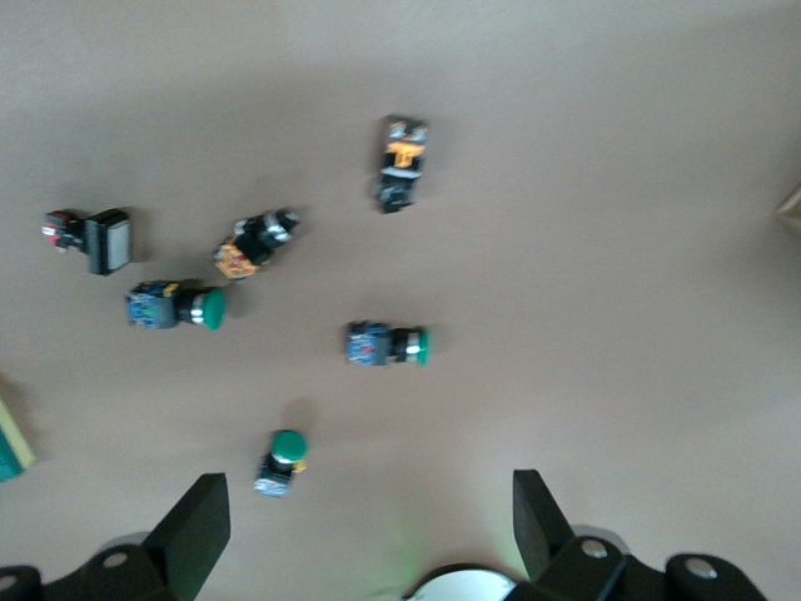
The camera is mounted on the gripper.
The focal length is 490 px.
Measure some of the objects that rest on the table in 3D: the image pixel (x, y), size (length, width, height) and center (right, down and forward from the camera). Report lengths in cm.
1. small toy figure: [104, 237]; [6.8, 4.8, 3.4]; [-26.4, -5.2, 41.0] cm
2. small toy figure: [254, 241]; [8.0, 3.7, 2.7]; [-12.4, -5.5, 42.1] cm
3. small toy figure: [159, 304]; [8.3, 3.8, 3.1]; [-20.3, 0.2, 44.4] cm
4. small toy figure: [368, 343]; [8.0, 3.9, 2.8]; [-1.2, 3.9, 47.6] cm
5. small toy figure: [284, 460]; [8.1, 4.6, 3.4]; [-13.0, 18.2, 54.2] cm

